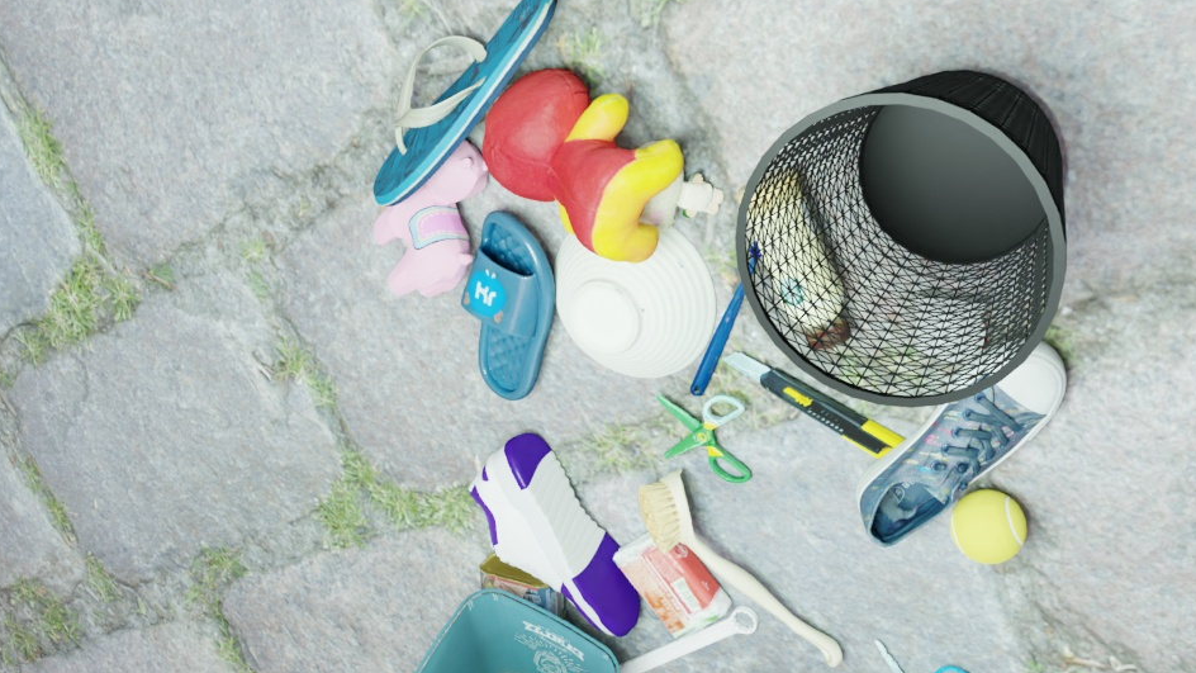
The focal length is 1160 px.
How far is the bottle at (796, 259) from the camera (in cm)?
103.3
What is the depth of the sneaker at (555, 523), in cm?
126.4
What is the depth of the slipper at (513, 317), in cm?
118.2
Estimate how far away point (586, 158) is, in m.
1.00
